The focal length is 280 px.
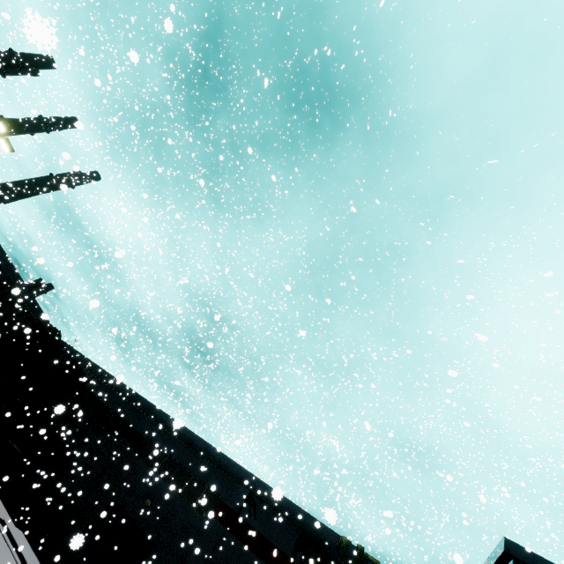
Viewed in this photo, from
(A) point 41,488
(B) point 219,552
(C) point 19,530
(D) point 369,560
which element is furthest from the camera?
(A) point 41,488

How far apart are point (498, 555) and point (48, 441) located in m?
35.0

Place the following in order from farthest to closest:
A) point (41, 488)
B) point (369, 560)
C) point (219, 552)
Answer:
1. point (41, 488)
2. point (219, 552)
3. point (369, 560)

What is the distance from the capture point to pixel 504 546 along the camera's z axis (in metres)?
16.2

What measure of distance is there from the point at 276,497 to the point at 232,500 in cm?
2129

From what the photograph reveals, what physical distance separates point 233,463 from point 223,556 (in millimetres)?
5320

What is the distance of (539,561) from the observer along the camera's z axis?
1552 cm

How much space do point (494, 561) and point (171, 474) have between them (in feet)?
72.1

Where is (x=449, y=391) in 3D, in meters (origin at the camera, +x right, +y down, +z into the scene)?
(3.21, 2.10, 5.39)

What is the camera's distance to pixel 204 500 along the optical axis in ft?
22.2

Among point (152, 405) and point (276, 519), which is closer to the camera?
point (276, 519)

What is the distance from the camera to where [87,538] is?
62.4ft

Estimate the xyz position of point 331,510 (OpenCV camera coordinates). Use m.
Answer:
(0.64, 2.94, 3.63)

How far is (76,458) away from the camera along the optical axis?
23.5 m

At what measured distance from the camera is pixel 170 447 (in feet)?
77.4

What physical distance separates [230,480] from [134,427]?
34.9ft

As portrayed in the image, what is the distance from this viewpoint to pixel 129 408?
1075 inches

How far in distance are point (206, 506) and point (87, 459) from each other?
1141cm

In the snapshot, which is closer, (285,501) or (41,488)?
(285,501)

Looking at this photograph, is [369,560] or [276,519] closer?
[369,560]

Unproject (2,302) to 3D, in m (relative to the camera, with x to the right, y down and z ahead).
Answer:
(-31.73, 2.35, 31.98)

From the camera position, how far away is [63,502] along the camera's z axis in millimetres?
20531

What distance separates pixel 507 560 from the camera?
16.3 m
